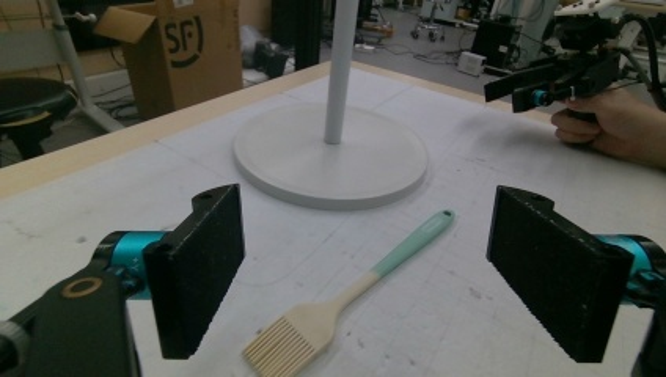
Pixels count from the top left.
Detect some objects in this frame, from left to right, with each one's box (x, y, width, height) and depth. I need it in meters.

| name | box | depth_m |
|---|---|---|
| black round stool | [0, 77, 79, 83] | 0.820 |
| brown cardboard box | [94, 0, 148, 119] | 1.544 |
| white round stand | [234, 104, 193, 106] | 0.345 |
| basting brush | [243, 210, 211, 167] | 0.198 |

